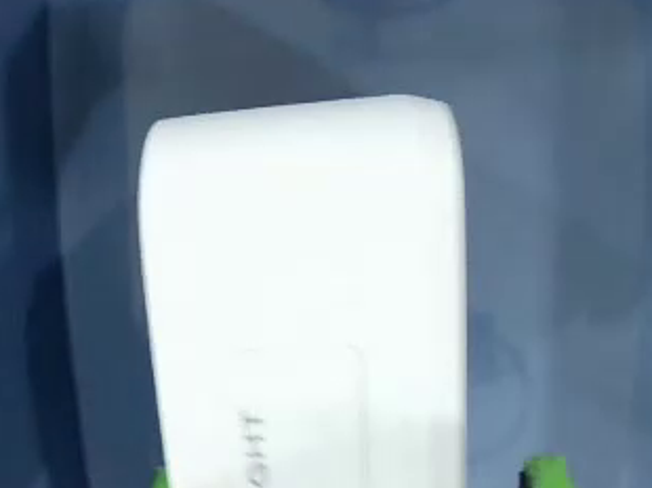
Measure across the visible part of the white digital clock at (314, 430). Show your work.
True size ≈ 4.5 cm
Edges: (160, 434), (463, 428)
Apparent size = √((463 − 160)² + (434 − 428)²) = 303 px
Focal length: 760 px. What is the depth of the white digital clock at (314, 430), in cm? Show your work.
Depth = focal length × true size ÷ apparent size = 760 × 4.5 ÷ 303 = 11.3 cm
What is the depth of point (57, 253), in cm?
17.5
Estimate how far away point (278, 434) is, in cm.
11.1
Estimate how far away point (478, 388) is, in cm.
19.3
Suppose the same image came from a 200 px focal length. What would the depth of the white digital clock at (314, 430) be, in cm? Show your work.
Depth = focal length × true size ÷ apparent size = 200 × 4.5 ÷ 303 = 3.0 cm
